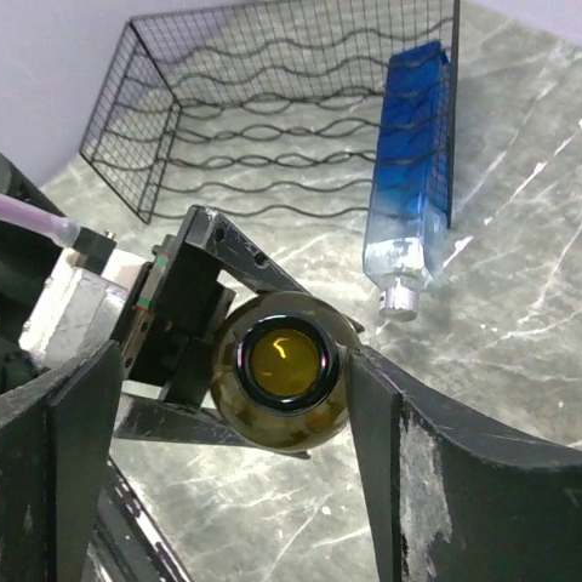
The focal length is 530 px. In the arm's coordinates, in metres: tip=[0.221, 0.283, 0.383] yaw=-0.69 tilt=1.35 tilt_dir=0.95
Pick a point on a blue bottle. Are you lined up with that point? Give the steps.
Blue bottle: pixel (410, 193)
Going straight down, the gripper lands at: (363, 492)
Error right in the picture ~ 0.074 m
Error up in the picture ~ 0.259 m
Picture right, in the arm's axes = (cos(yaw), sin(yaw)) = (cos(-0.69), sin(-0.69)) = (0.771, -0.637)
Picture up, in the arm's axes = (-sin(yaw), cos(yaw)) = (0.637, 0.771)
Move = error right * picture right + error up * picture up = 0.074 * (0.771, -0.637) + 0.259 * (0.637, 0.771) = (0.222, 0.153) m
Goal = tip + move = (0.221, 0.283) + (0.222, 0.153) = (0.443, 0.436) m
Length of the move = sqrt(0.222**2 + 0.153**2) = 0.270 m
Lined up (within 0.02 m)? 0.270 >= 0.02, so no
